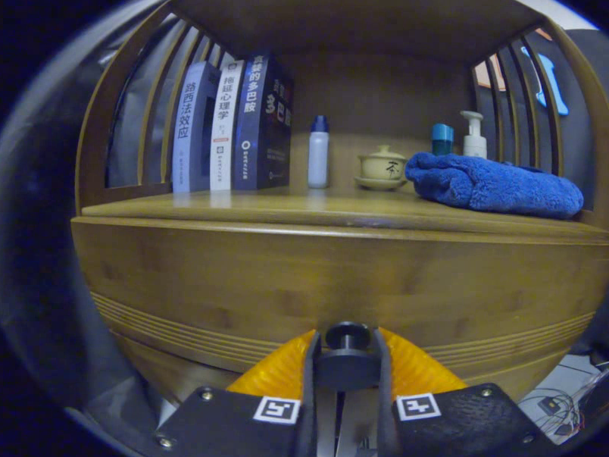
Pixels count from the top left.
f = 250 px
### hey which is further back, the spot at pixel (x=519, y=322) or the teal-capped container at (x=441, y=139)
the teal-capped container at (x=441, y=139)

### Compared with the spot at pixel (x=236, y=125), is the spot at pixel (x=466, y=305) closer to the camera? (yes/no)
yes

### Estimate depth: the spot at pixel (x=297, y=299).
0.137 meters

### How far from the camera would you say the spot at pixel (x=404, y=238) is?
0.121 meters

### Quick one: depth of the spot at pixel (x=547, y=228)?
0.113 meters

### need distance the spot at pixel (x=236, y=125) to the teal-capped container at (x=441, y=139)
0.330 meters

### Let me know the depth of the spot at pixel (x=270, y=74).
0.319 meters

